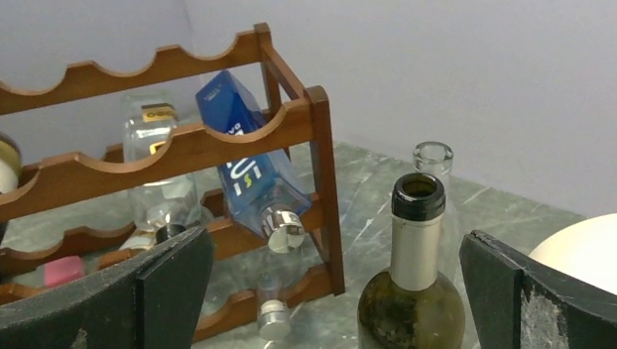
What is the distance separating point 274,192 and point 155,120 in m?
0.210

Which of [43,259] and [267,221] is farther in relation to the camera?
[43,259]

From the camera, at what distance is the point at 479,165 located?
0.663m

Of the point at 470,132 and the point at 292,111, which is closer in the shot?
the point at 292,111

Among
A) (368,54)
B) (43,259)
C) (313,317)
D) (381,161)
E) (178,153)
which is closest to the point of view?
(178,153)

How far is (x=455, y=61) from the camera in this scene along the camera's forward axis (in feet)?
1.979

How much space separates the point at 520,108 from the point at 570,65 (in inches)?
3.43

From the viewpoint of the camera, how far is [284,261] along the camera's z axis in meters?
0.508

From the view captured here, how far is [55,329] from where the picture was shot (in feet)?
0.250

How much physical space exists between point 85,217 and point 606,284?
70.9cm

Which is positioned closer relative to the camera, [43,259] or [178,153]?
[178,153]

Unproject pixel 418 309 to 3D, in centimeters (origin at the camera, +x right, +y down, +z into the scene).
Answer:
(6.8, 8.4, 26.0)

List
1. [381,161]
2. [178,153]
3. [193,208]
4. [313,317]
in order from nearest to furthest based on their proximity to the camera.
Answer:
1. [178,153]
2. [193,208]
3. [313,317]
4. [381,161]

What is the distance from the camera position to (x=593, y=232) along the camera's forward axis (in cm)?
26.7

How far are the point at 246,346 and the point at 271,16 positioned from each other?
0.553 m

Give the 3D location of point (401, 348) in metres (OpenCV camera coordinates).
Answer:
(0.059, 0.111, 0.266)

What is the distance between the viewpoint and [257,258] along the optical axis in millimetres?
512

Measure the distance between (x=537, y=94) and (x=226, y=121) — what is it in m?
0.406

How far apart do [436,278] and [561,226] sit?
0.418m

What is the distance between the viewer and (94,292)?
9.2 cm

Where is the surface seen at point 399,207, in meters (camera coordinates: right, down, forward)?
(0.049, 0.018, 0.227)

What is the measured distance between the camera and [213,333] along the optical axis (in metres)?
0.498

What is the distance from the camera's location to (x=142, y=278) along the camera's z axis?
10.5cm
